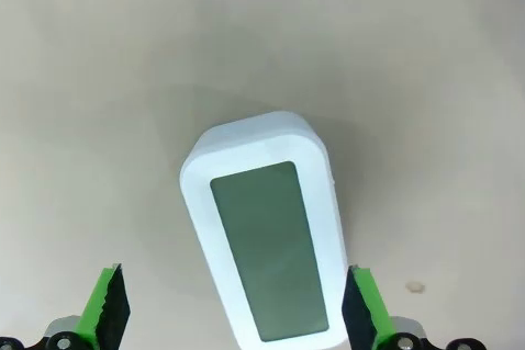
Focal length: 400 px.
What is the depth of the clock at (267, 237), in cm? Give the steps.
Real size ≈ 6.9 cm
Endpoints: (204, 253), (339, 220)
Apparent size = sqrt((339 - 204)^2 + (253 - 220)^2) = 139 px
Distance = focal length * real size / apparent size = 400 * 6.9 / 139 = 19.9 cm
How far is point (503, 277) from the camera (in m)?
0.237
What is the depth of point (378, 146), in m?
0.215
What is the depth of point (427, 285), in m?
0.245
